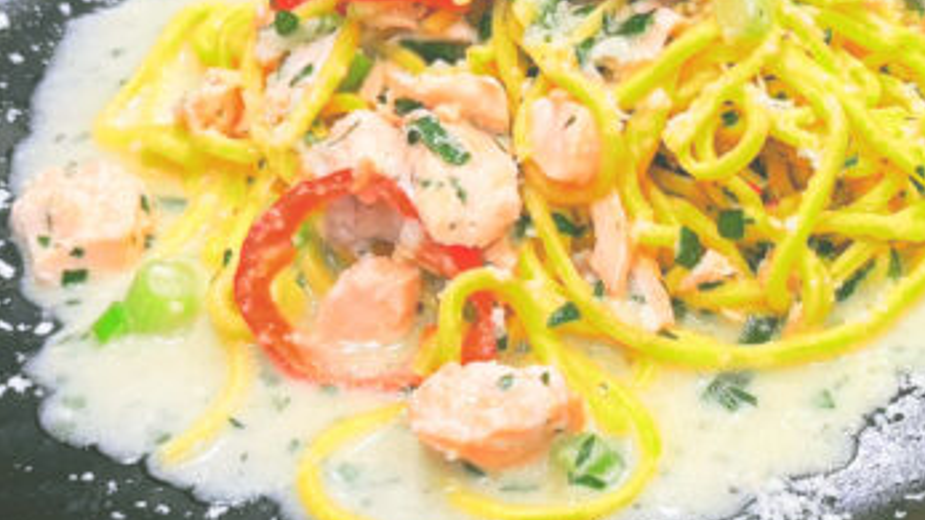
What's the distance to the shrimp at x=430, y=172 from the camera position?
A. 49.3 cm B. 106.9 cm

A. 49.3 cm

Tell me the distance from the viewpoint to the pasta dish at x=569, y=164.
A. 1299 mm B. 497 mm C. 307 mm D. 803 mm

B. 497 mm

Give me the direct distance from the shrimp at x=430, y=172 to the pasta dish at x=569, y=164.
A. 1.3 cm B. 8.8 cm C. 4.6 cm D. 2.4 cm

D. 2.4 cm

